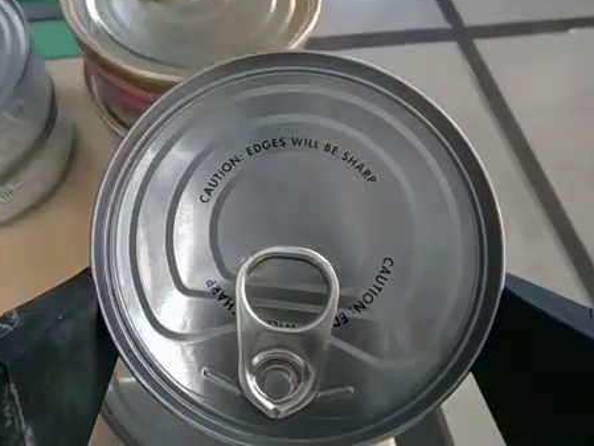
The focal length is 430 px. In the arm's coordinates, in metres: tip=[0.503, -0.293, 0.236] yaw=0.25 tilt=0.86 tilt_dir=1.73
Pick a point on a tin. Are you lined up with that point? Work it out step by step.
Tin: at (297, 256)
Where the gripper would land if lowered vertically: (298, 281)
Error right in the picture ≈ -0.003 m
Error up in the picture ≈ 0.000 m
Picture right, in the arm's axes = (cos(yaw), sin(yaw)) = (cos(0.25), sin(0.25)) = (0.969, 0.247)
Picture up, in the arm's axes = (-sin(yaw), cos(yaw)) = (-0.247, 0.969)
Move = error right × picture right + error up × picture up = -0.003 × (0.969, 0.247) + 0.000 × (-0.247, 0.969) = (-0.003, -0.001) m
New position = tip + move = (0.503, -0.293) + (-0.003, -0.001) = (0.500, -0.294) m
Length of the move = √((-0.003)² + (-0.001)²) = 0.003 m
Lined up (within 0.02 m)? 0.003 < 0.02, so yes
